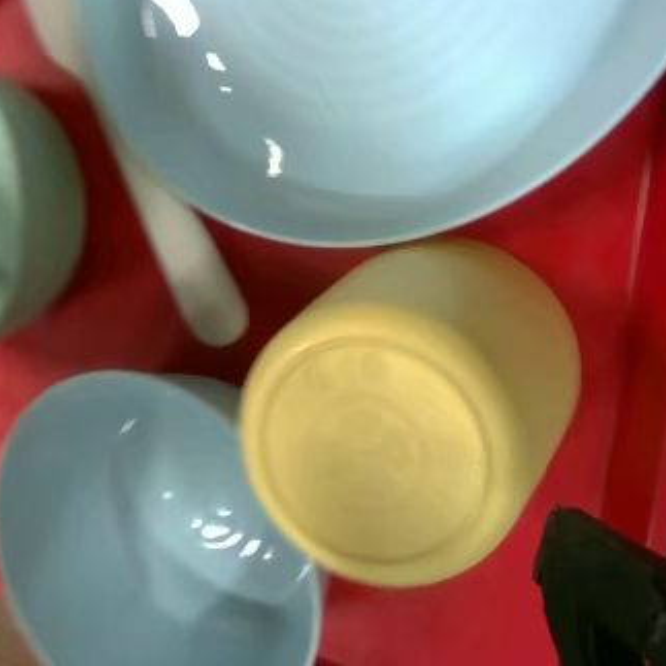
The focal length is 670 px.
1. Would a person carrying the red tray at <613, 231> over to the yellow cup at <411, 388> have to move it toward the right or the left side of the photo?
left
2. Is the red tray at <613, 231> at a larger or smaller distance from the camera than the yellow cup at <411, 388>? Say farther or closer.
farther
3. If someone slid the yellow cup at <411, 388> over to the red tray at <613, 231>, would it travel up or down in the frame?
up
